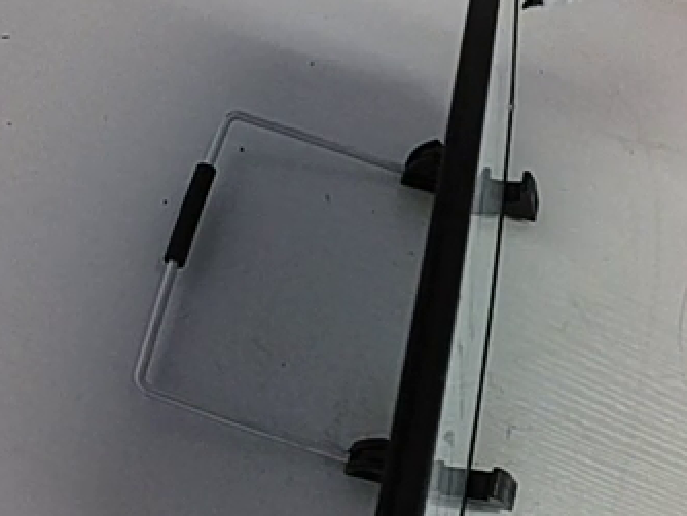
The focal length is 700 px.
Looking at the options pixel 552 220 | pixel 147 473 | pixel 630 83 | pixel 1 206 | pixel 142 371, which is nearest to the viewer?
pixel 147 473

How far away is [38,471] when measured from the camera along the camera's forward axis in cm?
27.6

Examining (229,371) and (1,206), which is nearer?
(229,371)

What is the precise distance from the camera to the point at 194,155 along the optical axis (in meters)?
0.366

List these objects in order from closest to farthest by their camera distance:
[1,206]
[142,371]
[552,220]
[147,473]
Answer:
[147,473], [142,371], [1,206], [552,220]

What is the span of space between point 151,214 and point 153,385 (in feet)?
0.294

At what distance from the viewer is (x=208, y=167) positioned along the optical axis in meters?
0.360

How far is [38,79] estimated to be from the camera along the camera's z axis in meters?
0.378

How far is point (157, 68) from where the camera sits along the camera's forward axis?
0.392m

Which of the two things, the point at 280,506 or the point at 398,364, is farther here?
the point at 398,364

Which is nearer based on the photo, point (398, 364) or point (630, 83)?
point (398, 364)

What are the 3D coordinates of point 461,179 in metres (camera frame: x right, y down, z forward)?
(0.018, -0.012, 0.103)

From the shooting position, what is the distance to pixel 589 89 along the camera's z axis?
435mm

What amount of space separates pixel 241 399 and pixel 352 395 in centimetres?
5.0

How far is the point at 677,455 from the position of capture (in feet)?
1.046

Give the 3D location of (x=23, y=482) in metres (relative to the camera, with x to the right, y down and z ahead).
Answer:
(-0.140, 0.096, 0.273)

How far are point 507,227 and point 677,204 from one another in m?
0.122

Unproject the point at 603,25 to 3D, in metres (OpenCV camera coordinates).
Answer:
(0.189, -0.173, 0.473)

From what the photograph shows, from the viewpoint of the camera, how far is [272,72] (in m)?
0.402

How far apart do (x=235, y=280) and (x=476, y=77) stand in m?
0.235

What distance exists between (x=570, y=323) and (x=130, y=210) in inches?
9.14

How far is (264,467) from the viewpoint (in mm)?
292

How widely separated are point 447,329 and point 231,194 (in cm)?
27.9
